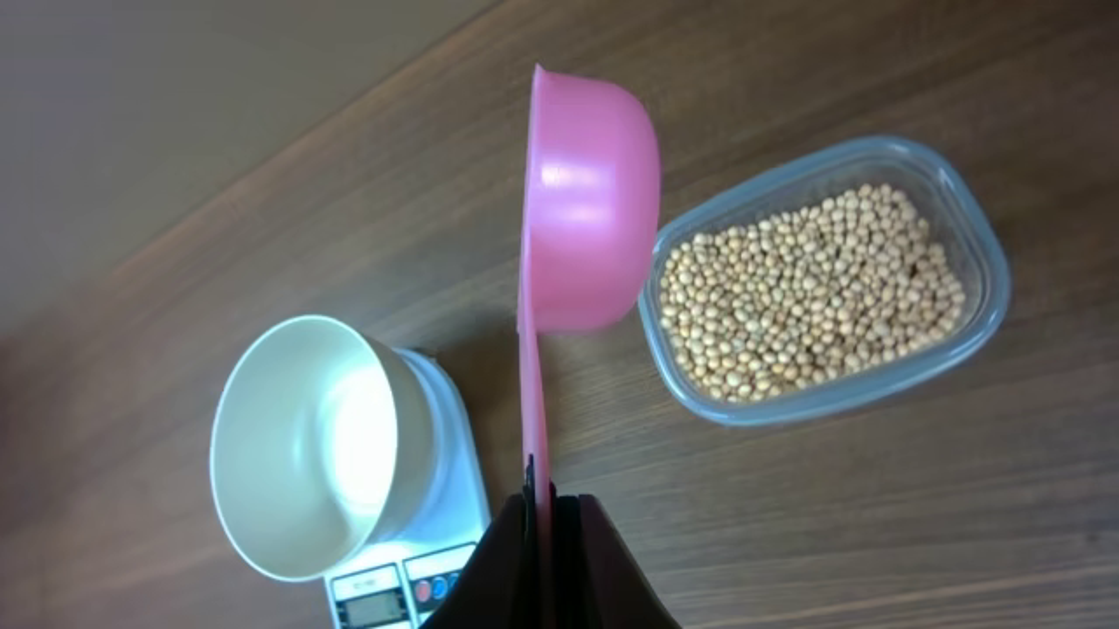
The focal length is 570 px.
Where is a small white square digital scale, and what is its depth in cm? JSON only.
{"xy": [390, 586], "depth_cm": 41.0}
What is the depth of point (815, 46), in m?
0.36
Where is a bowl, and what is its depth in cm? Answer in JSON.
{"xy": [880, 158], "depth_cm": 27.3}
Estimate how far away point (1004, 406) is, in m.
0.29
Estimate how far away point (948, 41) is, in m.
0.33
